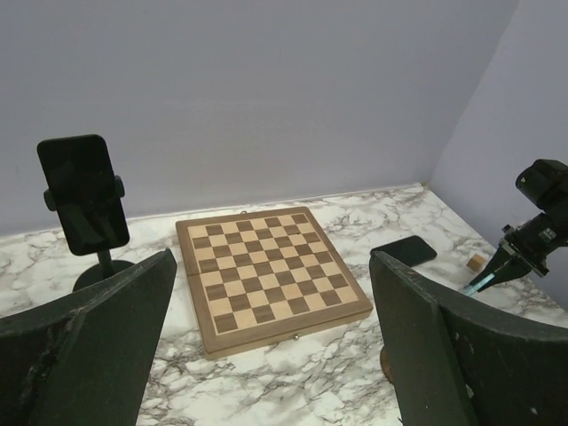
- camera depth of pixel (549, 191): 0.549 metres
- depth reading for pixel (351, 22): 0.630 metres
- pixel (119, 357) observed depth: 0.101 metres
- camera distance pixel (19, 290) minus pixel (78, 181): 0.126 metres
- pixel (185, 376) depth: 0.480 metres
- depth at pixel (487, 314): 0.080 metres
